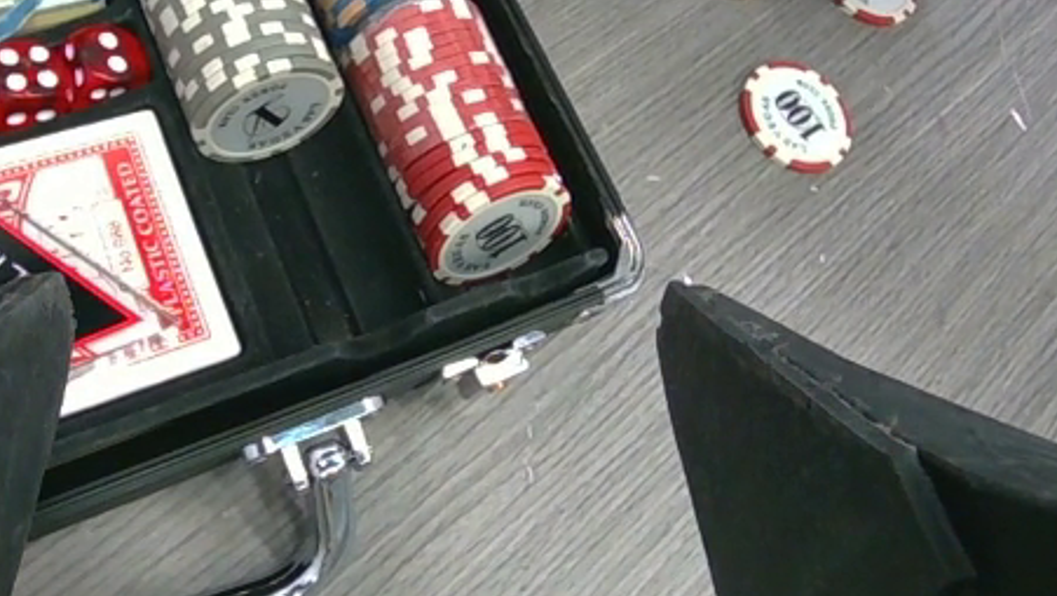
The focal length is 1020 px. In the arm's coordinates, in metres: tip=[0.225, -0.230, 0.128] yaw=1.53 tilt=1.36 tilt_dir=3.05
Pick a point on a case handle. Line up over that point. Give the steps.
Case handle: pixel (319, 449)
Where the gripper would land: (277, 433)
Offset right in the image ≈ 0.010 m
Offset up in the image ≈ -0.002 m
Image right, in the arm's axes = (cos(yaw), sin(yaw)) = (cos(1.53), sin(1.53)) = (0.041, 0.999)
Image up, in the arm's axes = (-sin(yaw), cos(yaw)) = (-0.999, 0.041)
Move = offset right * image right + offset up * image up = 0.010 * (0.041, 0.999) + (-0.002) * (-0.999, 0.041) = (0.002, 0.010) m
Target = tip + move = (0.225, -0.230) + (0.002, 0.010) = (0.227, -0.220) m
Length of the move = sqrt(0.002^2 + 0.010^2) = 0.010 m
Lined up before the move (within 0.02 m)? 0.010 < 0.02, so yes
